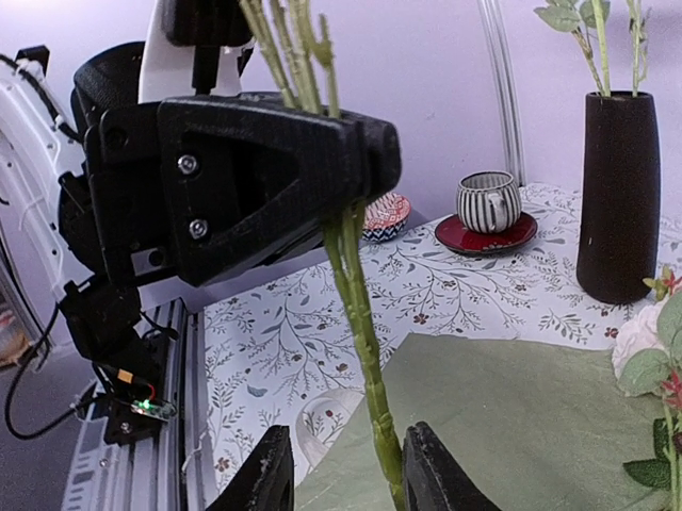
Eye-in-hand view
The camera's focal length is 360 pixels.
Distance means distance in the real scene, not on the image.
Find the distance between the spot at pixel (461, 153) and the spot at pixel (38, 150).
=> Around 69.2cm, point to point.
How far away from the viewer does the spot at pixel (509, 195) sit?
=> 47.1cm.
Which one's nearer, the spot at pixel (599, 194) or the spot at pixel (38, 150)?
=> Should be the spot at pixel (38, 150).
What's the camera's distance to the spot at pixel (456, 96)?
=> Depth: 64.6cm.
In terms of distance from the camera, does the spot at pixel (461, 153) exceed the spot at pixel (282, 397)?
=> Yes.
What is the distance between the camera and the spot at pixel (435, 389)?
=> Roughly 28.4cm from the viewpoint.
